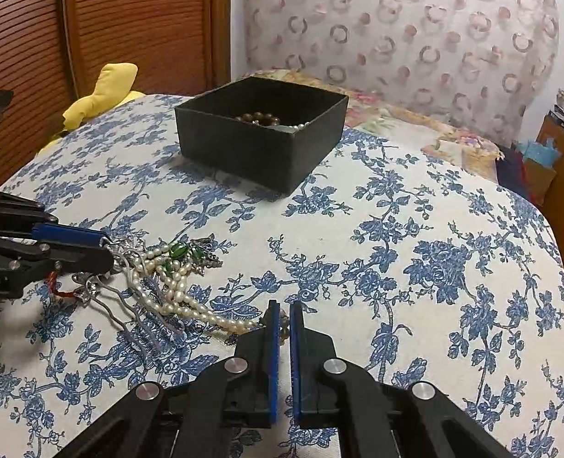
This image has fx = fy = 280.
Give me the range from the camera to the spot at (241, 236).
201mm.
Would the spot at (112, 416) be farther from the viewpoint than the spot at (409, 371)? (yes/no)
No.
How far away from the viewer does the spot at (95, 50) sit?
650mm.
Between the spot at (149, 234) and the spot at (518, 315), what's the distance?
290mm.
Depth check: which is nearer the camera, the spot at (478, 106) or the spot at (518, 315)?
The spot at (518, 315).
